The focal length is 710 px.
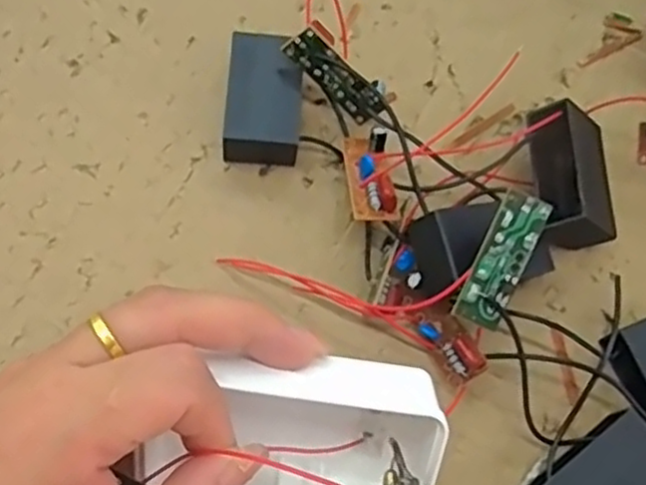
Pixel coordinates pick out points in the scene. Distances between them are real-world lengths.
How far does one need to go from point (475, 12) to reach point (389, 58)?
1.79 inches

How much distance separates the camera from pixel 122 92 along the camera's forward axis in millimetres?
286

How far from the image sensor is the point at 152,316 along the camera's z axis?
184 mm

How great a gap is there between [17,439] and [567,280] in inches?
8.07

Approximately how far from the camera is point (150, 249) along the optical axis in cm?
26.3

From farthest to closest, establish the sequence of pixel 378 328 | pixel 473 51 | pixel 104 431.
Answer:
1. pixel 473 51
2. pixel 378 328
3. pixel 104 431

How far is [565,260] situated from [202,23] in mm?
175

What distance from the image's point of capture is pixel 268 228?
0.892ft

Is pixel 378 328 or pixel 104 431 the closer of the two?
pixel 104 431

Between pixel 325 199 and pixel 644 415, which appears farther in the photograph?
pixel 325 199

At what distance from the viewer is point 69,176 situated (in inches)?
10.61

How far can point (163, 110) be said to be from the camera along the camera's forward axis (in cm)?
28.5

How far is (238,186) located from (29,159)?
0.081 metres

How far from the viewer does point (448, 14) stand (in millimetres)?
319

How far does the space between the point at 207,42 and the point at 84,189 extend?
0.268 ft

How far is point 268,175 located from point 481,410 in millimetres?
118

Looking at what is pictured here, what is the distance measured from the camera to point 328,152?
0.288 meters

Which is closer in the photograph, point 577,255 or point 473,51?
point 577,255

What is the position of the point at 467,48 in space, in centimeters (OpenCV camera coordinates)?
(6.0, -8.1, 31.4)

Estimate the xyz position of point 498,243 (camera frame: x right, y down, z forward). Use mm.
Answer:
(56, 1, 236)

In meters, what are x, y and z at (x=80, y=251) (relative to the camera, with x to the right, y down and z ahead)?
(-0.090, 0.003, 0.259)

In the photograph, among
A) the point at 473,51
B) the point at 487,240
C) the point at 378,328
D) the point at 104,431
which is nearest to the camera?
the point at 104,431

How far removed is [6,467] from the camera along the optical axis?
0.522ft
